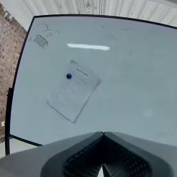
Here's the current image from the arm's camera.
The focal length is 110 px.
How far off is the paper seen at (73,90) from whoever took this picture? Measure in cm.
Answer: 59.0 cm
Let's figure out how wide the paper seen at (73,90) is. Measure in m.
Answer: 0.198 m
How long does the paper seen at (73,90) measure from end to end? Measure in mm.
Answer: 298 mm
